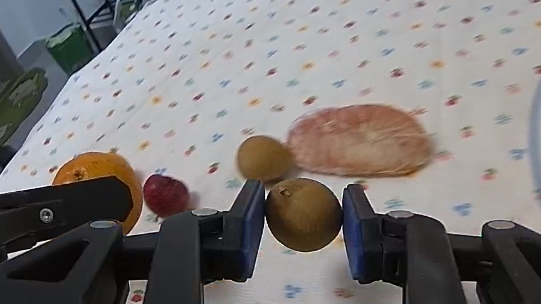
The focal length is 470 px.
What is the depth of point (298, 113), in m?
0.284
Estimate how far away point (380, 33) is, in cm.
32.8
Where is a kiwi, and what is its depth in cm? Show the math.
Location: (301, 209)
Endpoints: (303, 178), (303, 251)
Size in pixels = 251 − 178 = 73 px
Actual size ≈ 2.0 cm
Depth = focal length × actual size / size in pixels = 470 × 2.0 / 73 = 12.9 cm
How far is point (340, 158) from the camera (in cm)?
23.1
